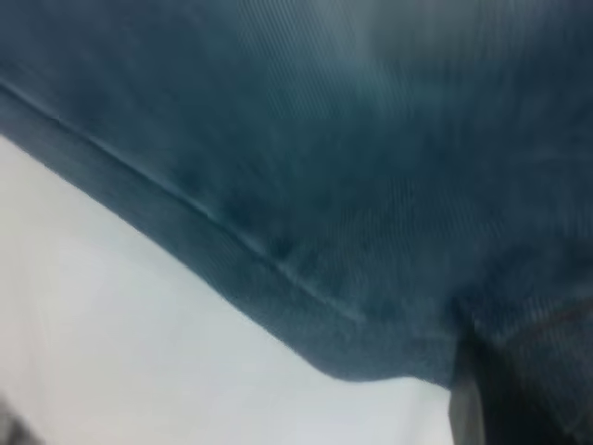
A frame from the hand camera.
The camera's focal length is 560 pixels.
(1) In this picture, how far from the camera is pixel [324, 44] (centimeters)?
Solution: Approx. 14.9 cm
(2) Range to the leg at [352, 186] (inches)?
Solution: Approx. 6.5 in
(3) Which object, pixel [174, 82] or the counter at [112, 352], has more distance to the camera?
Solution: The counter at [112, 352]
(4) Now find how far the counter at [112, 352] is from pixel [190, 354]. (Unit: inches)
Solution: Approx. 1.1 in
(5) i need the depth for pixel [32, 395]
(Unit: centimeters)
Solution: Approx. 21.5 cm
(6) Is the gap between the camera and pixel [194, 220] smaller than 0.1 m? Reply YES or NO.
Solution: NO
